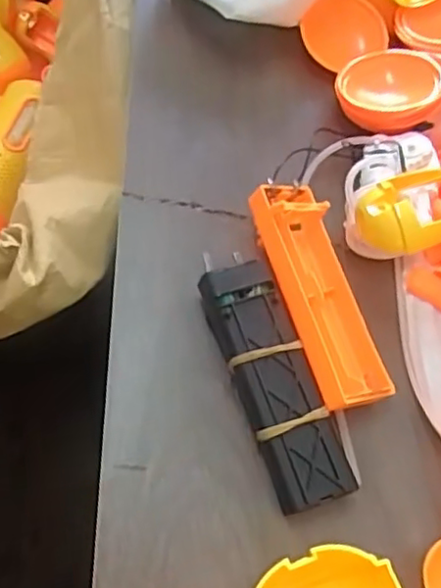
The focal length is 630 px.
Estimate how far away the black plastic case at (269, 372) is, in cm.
28.5
